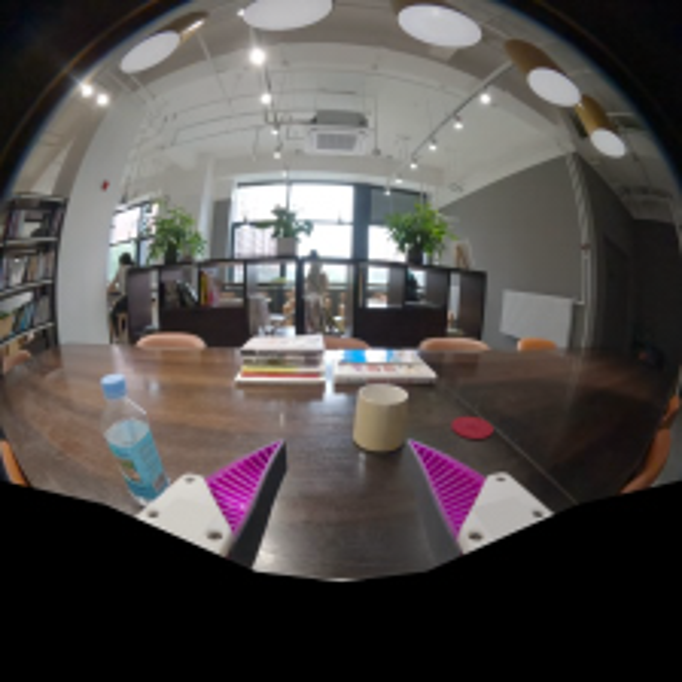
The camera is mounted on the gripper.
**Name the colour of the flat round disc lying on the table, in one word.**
Red

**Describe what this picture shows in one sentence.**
A gripper with two magenta-lined fingers faces a dark wooden table holding a bottle, a cream cup, a red disc and stacks of books, with shelves, plants and windows behind.

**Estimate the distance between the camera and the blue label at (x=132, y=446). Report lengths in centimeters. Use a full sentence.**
The blue label at (x=132, y=446) sits 19.6 cm from the camera.

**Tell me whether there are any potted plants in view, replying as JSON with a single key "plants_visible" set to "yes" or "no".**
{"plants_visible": "yes"}

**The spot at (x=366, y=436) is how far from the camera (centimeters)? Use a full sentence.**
The depth of the spot at (x=366, y=436) is 40.1 cm.

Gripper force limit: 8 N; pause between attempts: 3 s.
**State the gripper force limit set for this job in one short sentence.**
The gripper force limit is 8 N.

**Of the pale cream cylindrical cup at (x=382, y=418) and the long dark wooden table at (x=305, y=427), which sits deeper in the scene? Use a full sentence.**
For the pale cream cylindrical cup at (x=382, y=418) versus the long dark wooden table at (x=305, y=427), the deeper object is the long dark wooden table.

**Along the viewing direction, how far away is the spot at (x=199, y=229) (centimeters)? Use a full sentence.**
The spot at (x=199, y=229) appears at a camera distance of 497.1 cm.

